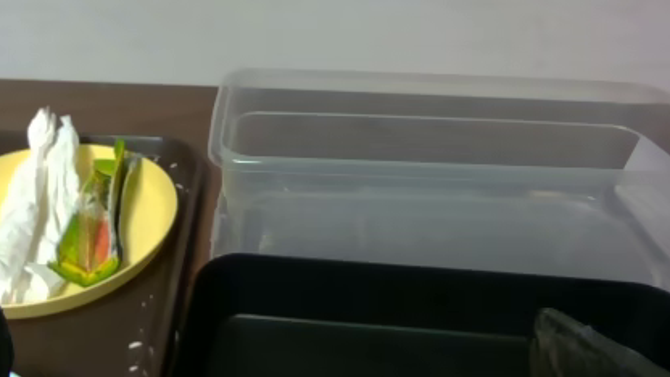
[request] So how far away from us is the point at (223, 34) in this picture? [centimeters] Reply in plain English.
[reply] In camera coordinates, the point at (223, 34) has a depth of 56.6 centimeters.
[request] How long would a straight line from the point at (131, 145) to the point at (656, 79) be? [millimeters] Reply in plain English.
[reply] The point at (656, 79) lies at a distance from the point at (131, 145) of about 579 millimeters.
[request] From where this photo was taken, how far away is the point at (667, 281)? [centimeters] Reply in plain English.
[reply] Seen from the camera, the point at (667, 281) lies at a depth of 35.4 centimeters.
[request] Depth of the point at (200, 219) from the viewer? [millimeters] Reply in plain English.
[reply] The point at (200, 219) has a depth from the camera of 378 millimeters.
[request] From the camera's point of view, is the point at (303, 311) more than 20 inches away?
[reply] no
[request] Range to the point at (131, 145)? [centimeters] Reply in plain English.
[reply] In this image, the depth of the point at (131, 145) is roughly 44.3 centimeters.
